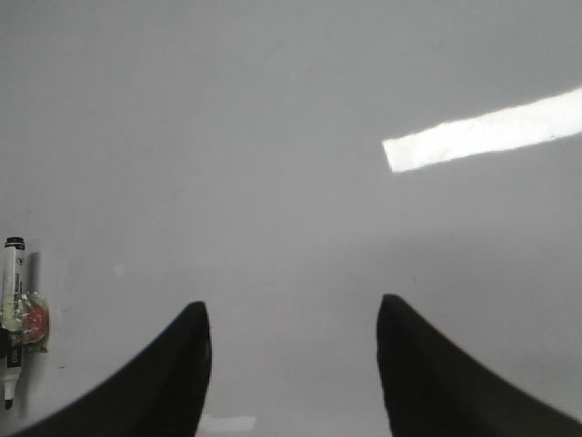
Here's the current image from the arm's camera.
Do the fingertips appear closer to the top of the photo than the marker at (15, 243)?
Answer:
no
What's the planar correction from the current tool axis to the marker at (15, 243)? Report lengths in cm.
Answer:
left: 24.7 / down: 9.9
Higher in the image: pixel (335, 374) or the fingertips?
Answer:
the fingertips
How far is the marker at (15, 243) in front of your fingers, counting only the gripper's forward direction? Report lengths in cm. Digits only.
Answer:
27.0
